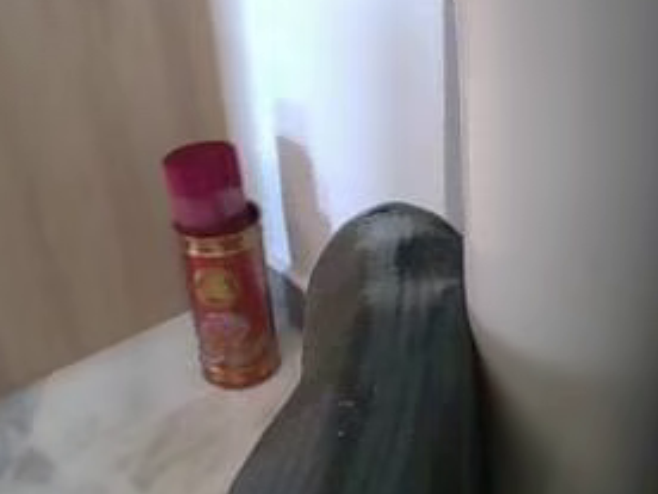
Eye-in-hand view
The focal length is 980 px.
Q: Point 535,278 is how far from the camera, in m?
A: 0.067 metres
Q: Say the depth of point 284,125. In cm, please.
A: 122.9 centimetres
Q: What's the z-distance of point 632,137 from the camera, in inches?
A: 2.4 inches
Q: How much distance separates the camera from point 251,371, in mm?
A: 1291 millimetres
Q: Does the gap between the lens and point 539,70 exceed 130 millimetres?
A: nope
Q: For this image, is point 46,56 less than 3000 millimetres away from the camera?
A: yep
